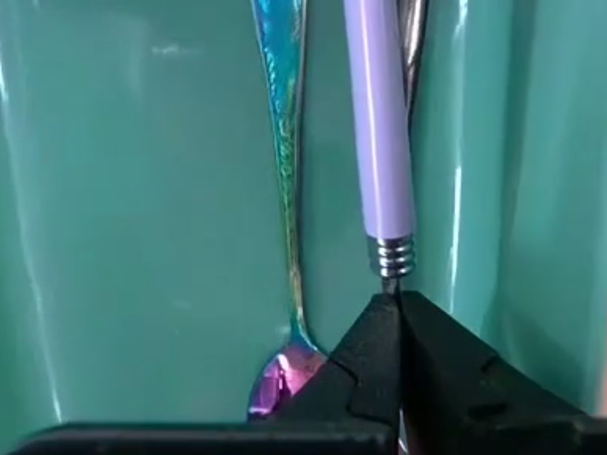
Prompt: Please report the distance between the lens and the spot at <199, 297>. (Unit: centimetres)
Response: 16.8

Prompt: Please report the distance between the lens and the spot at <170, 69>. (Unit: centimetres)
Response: 15.0

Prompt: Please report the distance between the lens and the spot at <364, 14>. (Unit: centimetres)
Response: 9.3

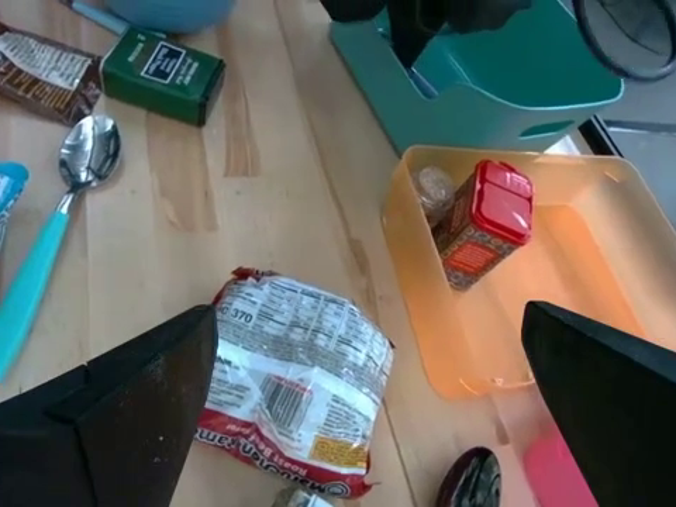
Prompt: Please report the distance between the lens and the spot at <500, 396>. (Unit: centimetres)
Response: 34.3

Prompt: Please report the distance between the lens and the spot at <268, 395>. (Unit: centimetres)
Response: 25.7

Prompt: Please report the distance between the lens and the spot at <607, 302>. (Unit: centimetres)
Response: 42.6

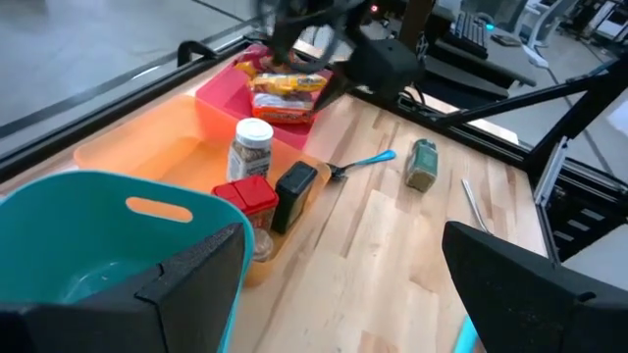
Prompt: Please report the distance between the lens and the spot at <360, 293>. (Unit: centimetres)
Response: 39.1

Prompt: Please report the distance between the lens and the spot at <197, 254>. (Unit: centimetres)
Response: 7.9

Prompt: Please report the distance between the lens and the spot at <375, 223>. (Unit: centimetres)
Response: 48.2

